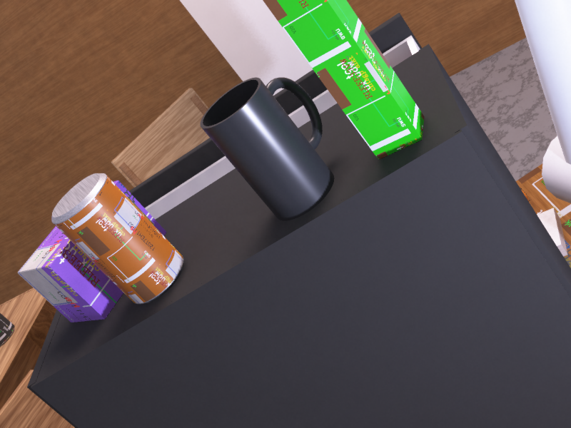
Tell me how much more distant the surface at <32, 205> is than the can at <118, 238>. 393.5 centimetres
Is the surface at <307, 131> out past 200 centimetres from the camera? Nope
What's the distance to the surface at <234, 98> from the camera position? 72.0 centimetres
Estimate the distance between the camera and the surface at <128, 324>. 76.6 centimetres
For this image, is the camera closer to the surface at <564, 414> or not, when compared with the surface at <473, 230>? Nope
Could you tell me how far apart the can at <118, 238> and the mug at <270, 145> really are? 17.1 centimetres
